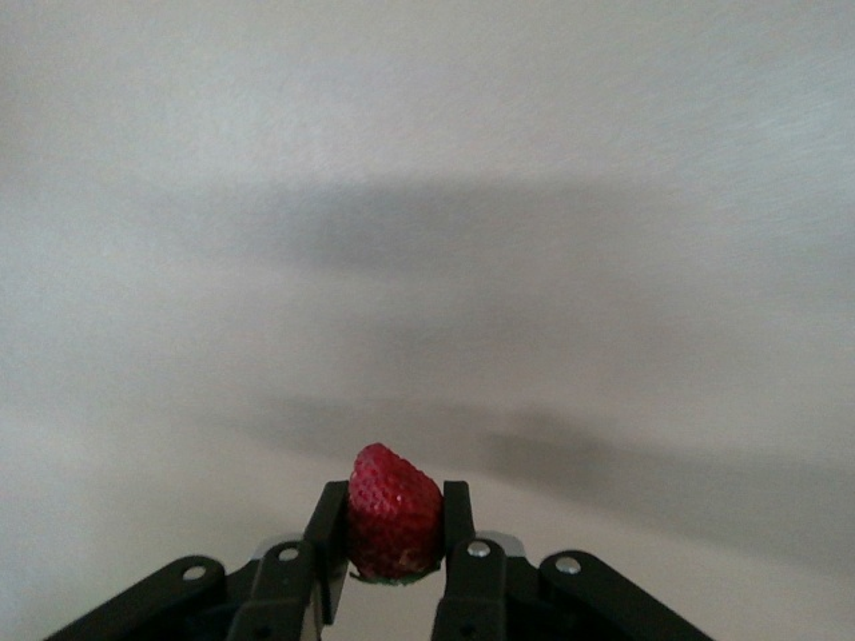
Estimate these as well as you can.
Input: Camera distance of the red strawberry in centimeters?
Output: 13.6 cm
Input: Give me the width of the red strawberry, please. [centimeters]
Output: 2.5 cm
